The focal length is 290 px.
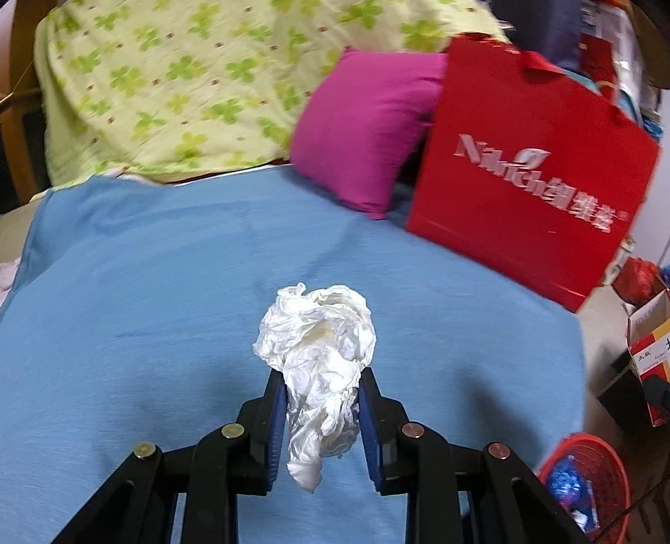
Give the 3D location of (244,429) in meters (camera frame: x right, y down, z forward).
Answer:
(-0.025, 0.044, 0.070)

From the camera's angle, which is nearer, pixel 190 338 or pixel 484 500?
pixel 484 500

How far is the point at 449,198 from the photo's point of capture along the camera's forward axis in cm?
39.9

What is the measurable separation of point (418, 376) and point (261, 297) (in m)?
0.191

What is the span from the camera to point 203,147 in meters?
0.728

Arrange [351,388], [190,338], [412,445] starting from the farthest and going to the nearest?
[190,338]
[351,388]
[412,445]

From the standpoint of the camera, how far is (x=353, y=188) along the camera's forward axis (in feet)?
1.667

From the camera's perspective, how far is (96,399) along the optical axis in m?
0.197

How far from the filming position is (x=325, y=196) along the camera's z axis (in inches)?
22.66

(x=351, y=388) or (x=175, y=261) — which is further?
(x=175, y=261)

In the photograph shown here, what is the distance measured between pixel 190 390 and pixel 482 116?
45.1 centimetres

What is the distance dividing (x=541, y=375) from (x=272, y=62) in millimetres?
1044

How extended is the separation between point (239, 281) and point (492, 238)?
36.1 centimetres

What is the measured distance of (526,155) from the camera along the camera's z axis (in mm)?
286

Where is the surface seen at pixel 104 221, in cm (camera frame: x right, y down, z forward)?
(-47.0, -12.0, 45.8)

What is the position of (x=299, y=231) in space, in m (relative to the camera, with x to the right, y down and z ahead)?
(-0.053, -0.063, 0.445)

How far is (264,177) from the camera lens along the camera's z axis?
0.670m

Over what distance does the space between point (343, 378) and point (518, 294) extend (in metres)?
0.393

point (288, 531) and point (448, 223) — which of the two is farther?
point (448, 223)

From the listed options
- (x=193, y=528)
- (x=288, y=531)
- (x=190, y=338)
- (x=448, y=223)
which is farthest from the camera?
(x=448, y=223)

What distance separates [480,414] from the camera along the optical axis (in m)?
0.231

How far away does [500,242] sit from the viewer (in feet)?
1.259

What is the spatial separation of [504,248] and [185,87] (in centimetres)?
96.7
